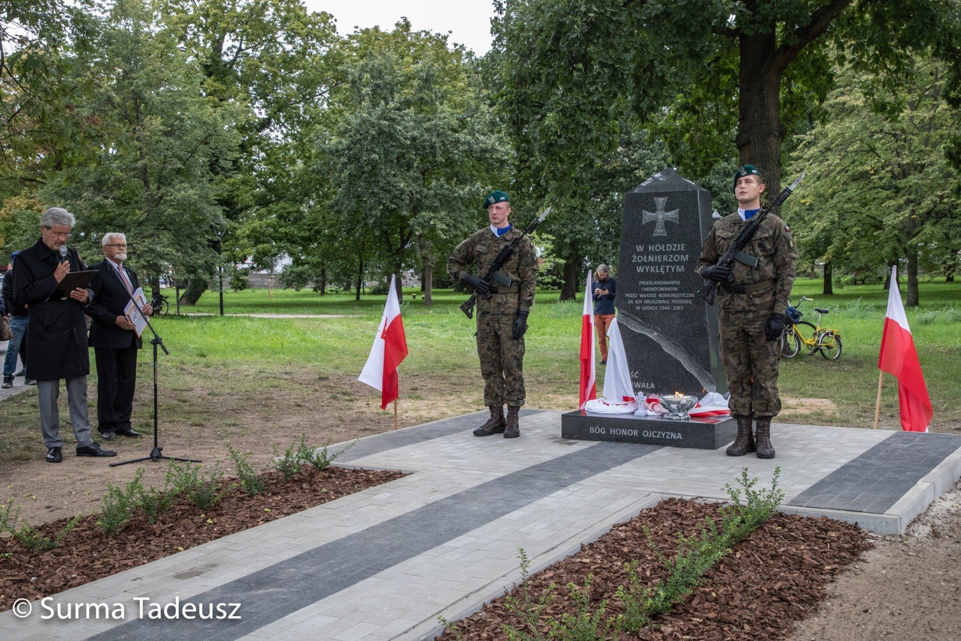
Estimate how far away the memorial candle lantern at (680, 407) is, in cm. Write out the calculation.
Edges: (659, 399), (697, 399)
True size ≈ 36.8 cm
Size in the image = 697 − 659 = 38 px
Focal length ≈ 900 px
Depth = focal length × true size ÷ size in the image = 900 × 36.8 ÷ 38 = 871.6 cm
